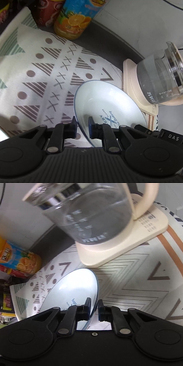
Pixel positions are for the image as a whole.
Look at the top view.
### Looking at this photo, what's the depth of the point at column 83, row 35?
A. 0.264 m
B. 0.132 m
A.

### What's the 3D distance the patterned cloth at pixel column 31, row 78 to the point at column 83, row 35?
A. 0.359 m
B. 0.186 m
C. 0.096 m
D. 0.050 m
B.

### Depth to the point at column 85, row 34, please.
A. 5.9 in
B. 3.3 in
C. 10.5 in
C.

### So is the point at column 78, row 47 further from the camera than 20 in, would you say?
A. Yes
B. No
B.

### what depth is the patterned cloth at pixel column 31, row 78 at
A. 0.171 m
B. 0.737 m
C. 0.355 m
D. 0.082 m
A.

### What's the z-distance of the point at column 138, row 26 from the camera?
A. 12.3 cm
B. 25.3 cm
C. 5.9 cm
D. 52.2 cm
B.

